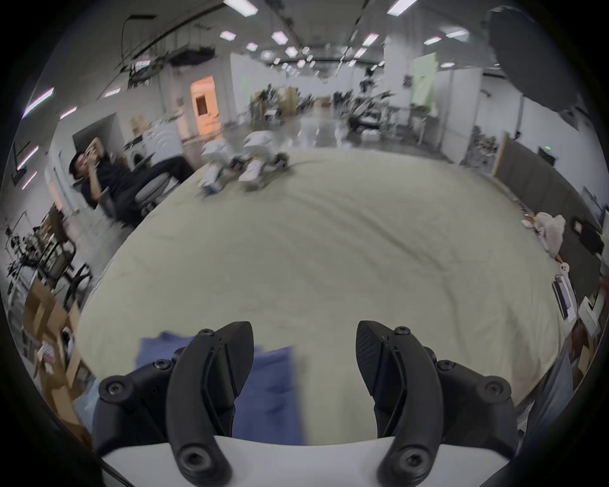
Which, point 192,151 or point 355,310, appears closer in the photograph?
point 355,310

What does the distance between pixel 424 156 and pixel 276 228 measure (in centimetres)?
325.2

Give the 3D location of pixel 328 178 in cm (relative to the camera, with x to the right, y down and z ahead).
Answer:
(8.4, -23.3, 60.6)

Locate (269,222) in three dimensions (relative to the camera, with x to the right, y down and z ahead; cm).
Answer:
(-8.7, -5.2, 43.5)

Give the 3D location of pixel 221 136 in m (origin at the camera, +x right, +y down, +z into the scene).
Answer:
(-2.451, -3.153, 4.290)

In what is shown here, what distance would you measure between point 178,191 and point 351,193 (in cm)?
73.4

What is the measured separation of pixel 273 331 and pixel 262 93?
6.438 m

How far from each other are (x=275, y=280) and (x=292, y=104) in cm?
694.9

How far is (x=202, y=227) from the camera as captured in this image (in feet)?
1.451

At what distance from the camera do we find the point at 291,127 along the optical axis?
407.3 cm

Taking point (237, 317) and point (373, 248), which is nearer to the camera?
point (237, 317)

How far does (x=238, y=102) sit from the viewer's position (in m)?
4.654

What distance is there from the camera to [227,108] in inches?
186.72

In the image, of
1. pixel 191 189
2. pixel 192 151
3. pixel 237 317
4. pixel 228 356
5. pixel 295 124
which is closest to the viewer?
pixel 228 356

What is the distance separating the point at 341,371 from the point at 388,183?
602mm

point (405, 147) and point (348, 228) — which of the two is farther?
point (405, 147)

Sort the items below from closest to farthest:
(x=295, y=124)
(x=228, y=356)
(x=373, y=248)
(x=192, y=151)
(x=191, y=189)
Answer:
(x=228, y=356) → (x=373, y=248) → (x=191, y=189) → (x=192, y=151) → (x=295, y=124)

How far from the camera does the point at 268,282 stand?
1.016ft

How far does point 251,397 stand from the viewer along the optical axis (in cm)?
17.3

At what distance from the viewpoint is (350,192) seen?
0.528 m

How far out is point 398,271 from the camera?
0.314 metres

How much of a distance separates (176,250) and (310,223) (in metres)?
0.348

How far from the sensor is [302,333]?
0.244 m
